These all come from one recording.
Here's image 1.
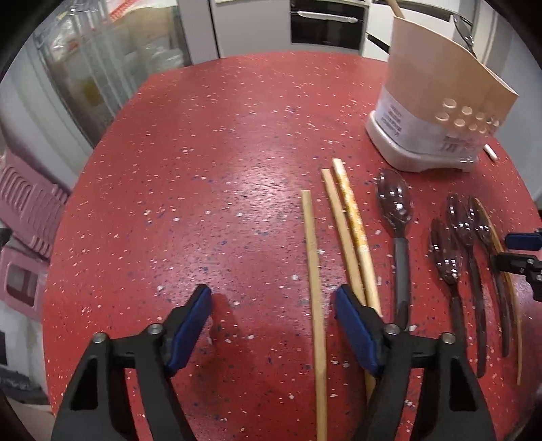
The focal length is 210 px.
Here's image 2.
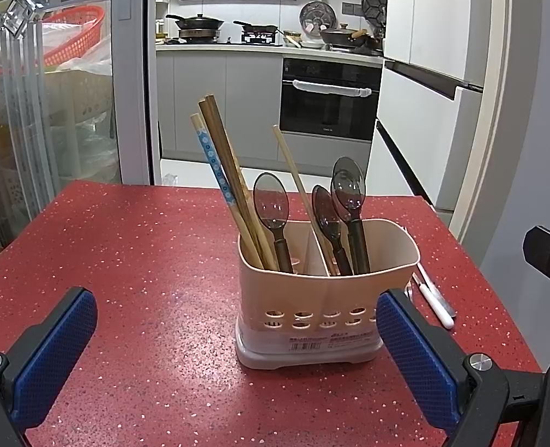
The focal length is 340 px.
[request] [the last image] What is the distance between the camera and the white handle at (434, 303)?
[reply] approximately 40.6 centimeters
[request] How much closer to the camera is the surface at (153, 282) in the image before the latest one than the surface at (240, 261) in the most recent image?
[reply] 13.5 centimeters
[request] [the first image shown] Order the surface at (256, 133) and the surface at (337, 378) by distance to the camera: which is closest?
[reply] the surface at (337, 378)
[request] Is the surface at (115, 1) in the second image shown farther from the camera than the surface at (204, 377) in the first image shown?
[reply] yes
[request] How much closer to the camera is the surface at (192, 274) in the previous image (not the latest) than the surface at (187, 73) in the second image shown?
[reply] 179.1 centimeters
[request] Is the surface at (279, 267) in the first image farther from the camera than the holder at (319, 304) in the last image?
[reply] no
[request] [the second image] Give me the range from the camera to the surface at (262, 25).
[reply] approximately 211.5 centimeters
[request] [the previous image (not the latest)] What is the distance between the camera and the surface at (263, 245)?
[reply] approximately 14.1 centimeters
